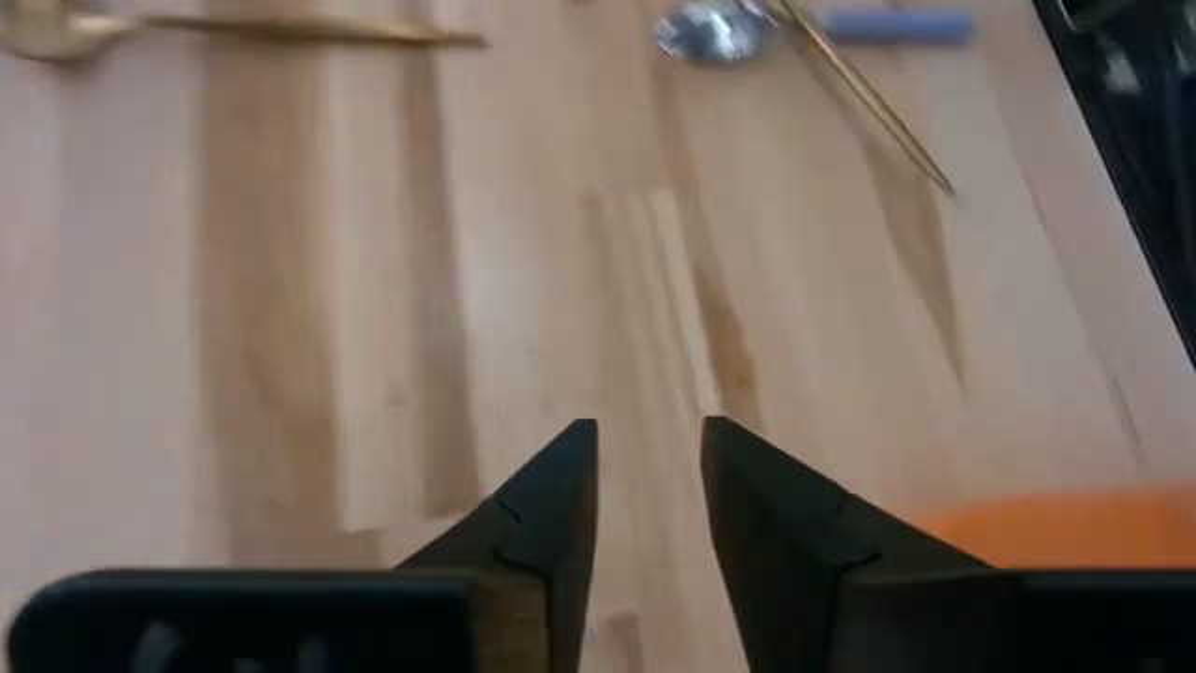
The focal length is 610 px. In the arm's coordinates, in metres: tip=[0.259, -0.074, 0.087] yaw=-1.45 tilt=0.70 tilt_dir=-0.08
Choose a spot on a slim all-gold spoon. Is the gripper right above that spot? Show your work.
Slim all-gold spoon: pixel (262, 27)
Spot straight below the gripper: (585, 494)
Error right in the image ~ -0.124 m
Error up in the image ~ 0.166 m
Image right, in the arm's axes = (cos(yaw), sin(yaw)) = (cos(-1.45), sin(-1.45)) = (0.121, -0.993)
Image up, in the arm's axes = (-sin(yaw), cos(yaw)) = (0.993, 0.121)
Move = error right * image right + error up * image up = -0.124 * (0.121, -0.993) + 0.166 * (0.993, 0.121) = (0.150, 0.143) m
New position = tip + move = (0.259, -0.074) + (0.150, 0.143) = (0.409, 0.069) m
Length of the move = sqrt(0.150**2 + 0.143**2) = 0.207 m
Lined up (within 0.02 m)? 0.207 >= 0.02, so no
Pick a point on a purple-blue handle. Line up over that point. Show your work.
Purple-blue handle: pixel (901, 27)
Spot straight below the gripper: (585, 494)
Error right in the image ~ 0.146 m
Error up in the image ~ 0.212 m
Image right, in the arm's axes = (cos(yaw), sin(yaw)) = (cos(-1.45), sin(-1.45)) = (0.121, -0.993)
Image up, in the arm's axes = (-sin(yaw), cos(yaw)) = (0.993, 0.121)
Move = error right * image right + error up * image up = 0.146 * (0.121, -0.993) + 0.212 * (0.993, 0.121) = (0.228, -0.119) m
New position = tip + move = (0.259, -0.074) + (0.228, -0.119) = (0.487, -0.193) m
Length of the move = sqrt(0.228**2 + (-0.119)**2) = 0.257 m
Already lined up (within 0.02 m)? 0.257 >= 0.02, so no
